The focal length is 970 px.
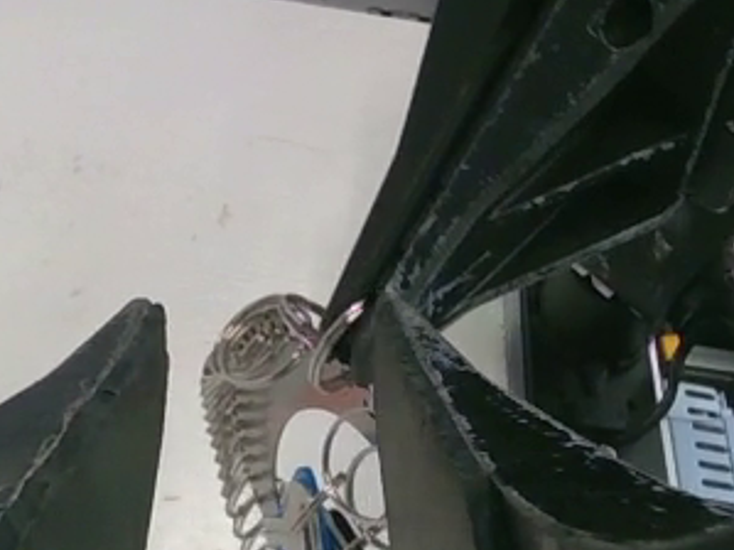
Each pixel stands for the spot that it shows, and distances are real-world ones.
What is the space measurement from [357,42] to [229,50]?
0.092 m

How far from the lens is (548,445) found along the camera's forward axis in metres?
0.093

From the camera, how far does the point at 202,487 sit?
0.471 metres

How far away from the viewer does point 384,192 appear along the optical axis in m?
0.177

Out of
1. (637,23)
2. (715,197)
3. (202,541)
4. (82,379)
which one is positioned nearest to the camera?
(82,379)

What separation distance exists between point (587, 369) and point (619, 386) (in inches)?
0.76

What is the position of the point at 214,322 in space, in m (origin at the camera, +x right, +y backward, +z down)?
(-0.084, -0.525, 0.026)

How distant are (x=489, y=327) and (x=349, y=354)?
38.3 cm

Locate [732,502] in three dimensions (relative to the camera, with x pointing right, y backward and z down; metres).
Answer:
(0.188, -0.527, 0.117)

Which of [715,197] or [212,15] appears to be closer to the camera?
[715,197]

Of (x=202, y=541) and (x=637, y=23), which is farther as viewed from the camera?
(x=202, y=541)

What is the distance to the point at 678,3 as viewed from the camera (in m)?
0.148

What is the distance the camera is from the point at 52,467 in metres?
0.082

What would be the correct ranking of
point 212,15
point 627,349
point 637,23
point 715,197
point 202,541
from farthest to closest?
point 212,15
point 627,349
point 202,541
point 715,197
point 637,23

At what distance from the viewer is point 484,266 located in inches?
7.40

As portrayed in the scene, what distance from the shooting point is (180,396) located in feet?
1.627

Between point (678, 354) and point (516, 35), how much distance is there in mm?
417

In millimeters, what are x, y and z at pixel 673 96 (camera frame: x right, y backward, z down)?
(57, -184, -33)

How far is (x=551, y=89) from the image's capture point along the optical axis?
0.160 metres

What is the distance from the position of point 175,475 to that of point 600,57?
0.367 meters

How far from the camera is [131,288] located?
0.526 meters

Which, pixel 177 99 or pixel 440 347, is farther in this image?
pixel 177 99

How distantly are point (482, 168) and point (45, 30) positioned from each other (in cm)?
53.4
